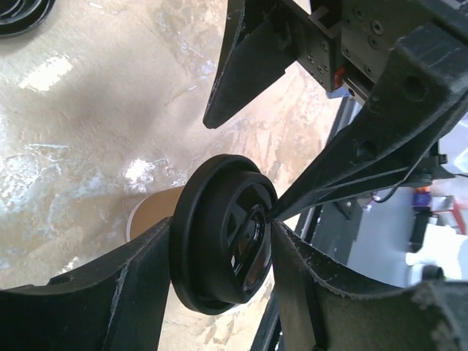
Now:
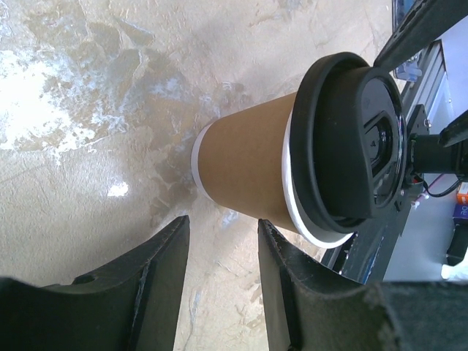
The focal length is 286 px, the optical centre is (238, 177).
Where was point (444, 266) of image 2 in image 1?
[407, 254]
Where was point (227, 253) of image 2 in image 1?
[173, 309]
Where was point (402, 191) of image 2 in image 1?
[348, 202]
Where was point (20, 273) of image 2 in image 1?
out of view
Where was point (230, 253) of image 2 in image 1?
[177, 308]
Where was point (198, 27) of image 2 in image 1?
[113, 124]
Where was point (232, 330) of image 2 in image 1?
out of view
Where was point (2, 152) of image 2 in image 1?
out of view
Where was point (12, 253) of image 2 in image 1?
out of view
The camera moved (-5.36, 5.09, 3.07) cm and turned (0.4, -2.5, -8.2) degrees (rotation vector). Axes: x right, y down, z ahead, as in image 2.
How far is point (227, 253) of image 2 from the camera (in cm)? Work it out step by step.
In image 1: (173, 309)
Lens distortion: small
With the camera's turn undone = (173, 309) rotated by (-0.4, 2.5, 8.2) degrees = (168, 300)
Shift in x = 168 - 227 = -59 px
Pixels from centre = 168 - 238 = -70 px
Depth = (focal length * move right - pixels from centre * move ahead) / shift = (286 * (-5.36) - (-70) * 3.07) / (-59) = (-1532.96 - (-214.9)) / (-59) = -1318.06 / (-59) = 22.3 cm
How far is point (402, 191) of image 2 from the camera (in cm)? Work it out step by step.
In image 1: (348, 202)
Lens distortion: small
With the camera's turn undone = (348, 202) rotated by (-0.4, 2.5, 8.2) degrees = (358, 221)
Shift in x = 358 - 402 = -44 px
Pixels from centre = 358 - 238 = 120 px
Depth = (focal length * move right - pixels from centre * move ahead) / shift = (286 * (-5.36) - 120 * 3.07) / (-44) = (-1532.96 - 368.4) / (-44) = -1901.36 / (-44) = 43.2 cm
